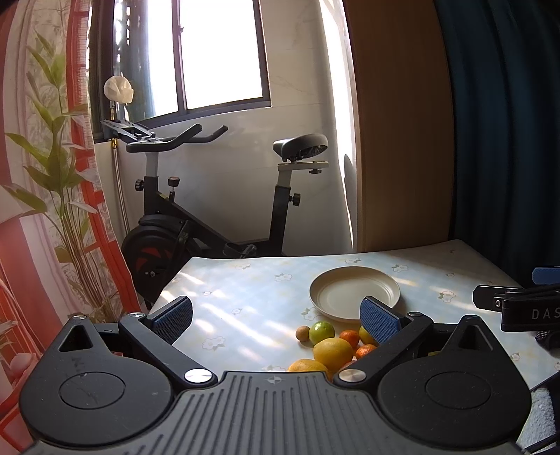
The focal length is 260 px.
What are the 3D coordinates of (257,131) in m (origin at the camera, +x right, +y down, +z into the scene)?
(-0.092, -0.517, 1.214)

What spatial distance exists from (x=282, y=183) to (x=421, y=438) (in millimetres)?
1026

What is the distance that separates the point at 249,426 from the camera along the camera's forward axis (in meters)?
0.044

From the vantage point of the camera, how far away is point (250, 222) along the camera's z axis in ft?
4.563

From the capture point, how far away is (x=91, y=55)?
1028mm

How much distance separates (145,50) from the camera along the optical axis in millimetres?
1144

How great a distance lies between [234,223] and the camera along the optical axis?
1398 millimetres

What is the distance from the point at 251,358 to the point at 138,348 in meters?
0.385

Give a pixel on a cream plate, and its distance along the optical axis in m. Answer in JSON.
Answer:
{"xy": [354, 289], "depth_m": 0.562}

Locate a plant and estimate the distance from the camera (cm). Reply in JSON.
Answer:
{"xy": [63, 196], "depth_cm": 58.8}

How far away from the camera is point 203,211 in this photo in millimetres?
1383

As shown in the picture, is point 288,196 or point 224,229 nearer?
point 288,196

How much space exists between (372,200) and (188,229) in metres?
0.765

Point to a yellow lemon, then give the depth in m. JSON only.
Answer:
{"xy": [332, 352], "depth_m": 0.352}

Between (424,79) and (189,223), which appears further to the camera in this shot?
(189,223)

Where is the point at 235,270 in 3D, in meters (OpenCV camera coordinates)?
(-0.111, 0.092, 0.719)

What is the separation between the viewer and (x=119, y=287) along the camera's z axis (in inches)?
32.87

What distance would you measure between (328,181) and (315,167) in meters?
0.320

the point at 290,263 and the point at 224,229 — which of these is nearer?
the point at 290,263

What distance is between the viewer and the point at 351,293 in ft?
1.805
